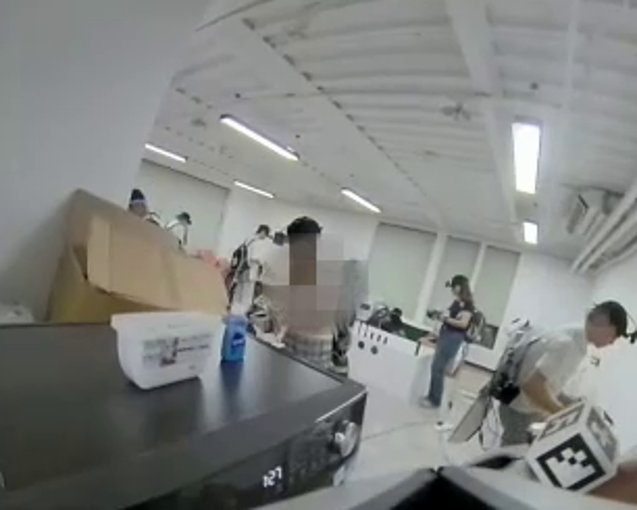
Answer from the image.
Query: camera to pixel (x=440, y=94) distance pls
Give it in m. A rough figure will do.
Result: Roughly 2.3 m.
Query: Guess how far pixel (x=165, y=300) is from the lens. Give it in m. A rough figure will do.
Result: Roughly 1.0 m.
Query: Distance of pixel (x=238, y=211) from the lens in m? A rough figure will do.
Result: Roughly 5.9 m.
Query: Which has more distance from the camera: pixel (x=581, y=481) or pixel (x=590, y=119)?
Result: Pixel (x=590, y=119).
Query: Can you tell how far pixel (x=186, y=148) is from the camera in m? A rough figure will do.
Result: Roughly 5.7 m.
Query: How far off is pixel (x=494, y=142) from whoever took this picture in m? A rough figure will do.
Result: Roughly 2.4 m.
Query: How far is pixel (x=186, y=148) from pixel (x=590, y=119) in m? A rough figure will do.
Result: Roughly 5.9 m.
